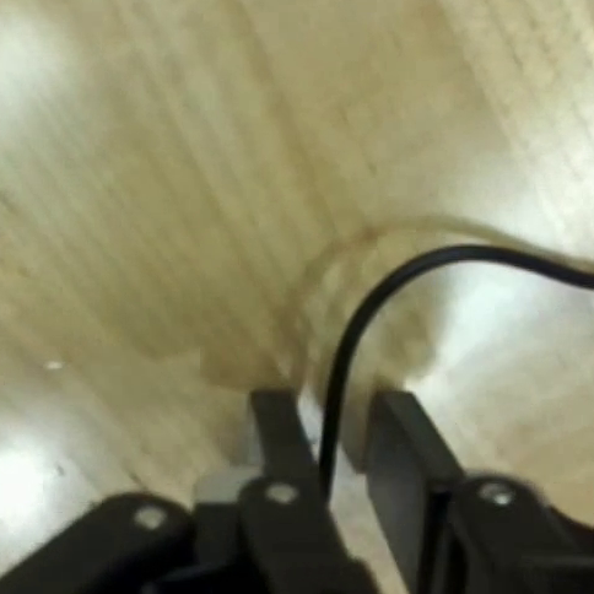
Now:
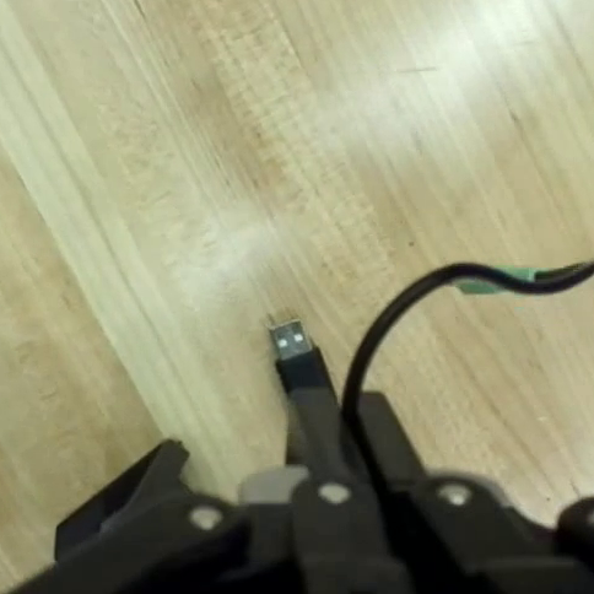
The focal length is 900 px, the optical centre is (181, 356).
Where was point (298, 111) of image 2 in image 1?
out of view
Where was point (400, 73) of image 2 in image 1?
out of view
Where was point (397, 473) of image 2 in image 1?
on the gripper
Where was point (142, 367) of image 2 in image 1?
out of view
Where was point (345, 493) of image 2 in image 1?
on the gripper
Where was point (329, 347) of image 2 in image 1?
out of view
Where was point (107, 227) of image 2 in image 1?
out of view
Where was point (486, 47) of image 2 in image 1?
out of view
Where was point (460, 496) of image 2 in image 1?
on the gripper
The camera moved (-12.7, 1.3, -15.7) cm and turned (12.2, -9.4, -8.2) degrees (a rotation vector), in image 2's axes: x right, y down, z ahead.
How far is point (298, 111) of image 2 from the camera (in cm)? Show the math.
Same point in image 1: out of view, so can't triangulate
Depth ≈ 30.9 cm
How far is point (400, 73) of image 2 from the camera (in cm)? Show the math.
Same point in image 1: out of view, so can't triangulate
Depth ≈ 30.2 cm
